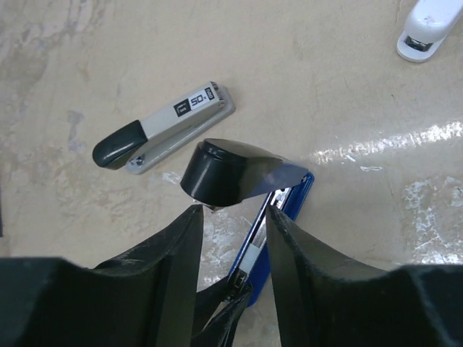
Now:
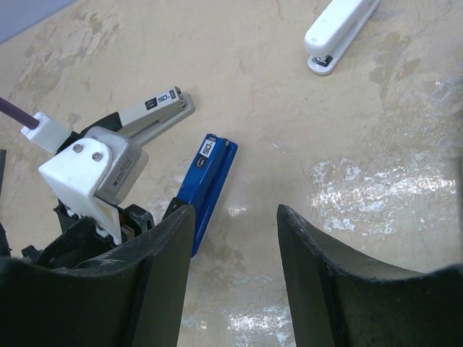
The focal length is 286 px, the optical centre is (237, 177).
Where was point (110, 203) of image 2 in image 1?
moved
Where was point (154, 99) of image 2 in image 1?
[185, 101]
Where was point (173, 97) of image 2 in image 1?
[211, 97]
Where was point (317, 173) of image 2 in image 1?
[411, 195]
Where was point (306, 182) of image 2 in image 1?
[396, 207]
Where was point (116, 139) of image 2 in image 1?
moved
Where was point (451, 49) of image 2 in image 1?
out of view
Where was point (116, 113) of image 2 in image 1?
[137, 122]
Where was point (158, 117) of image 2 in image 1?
[191, 122]
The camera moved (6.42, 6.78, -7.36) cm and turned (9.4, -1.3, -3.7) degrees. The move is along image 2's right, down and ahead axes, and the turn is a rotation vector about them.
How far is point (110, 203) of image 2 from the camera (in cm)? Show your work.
Same point in image 1: it moved, so can't triangulate
Depth by eye ≈ 18.7 cm
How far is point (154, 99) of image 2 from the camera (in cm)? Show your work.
Same point in image 1: (185, 101)
Lens distortion: small
Without the rotation = (185, 101) rotated by (-9.4, 1.3, 3.7) degrees = (196, 147)
Disparity in y = 147 - 99 = 48 px
Pixels from centre = 147 - 177 = -30 px
Depth = (focal length * move down - pixels from centre * move ahead) / disparity = (286 * 6.78 - (-30) * (-7.36)) / 48 = (1939.08 - 220.8) / 48 = 1718.28 / 48 = 35.8 cm
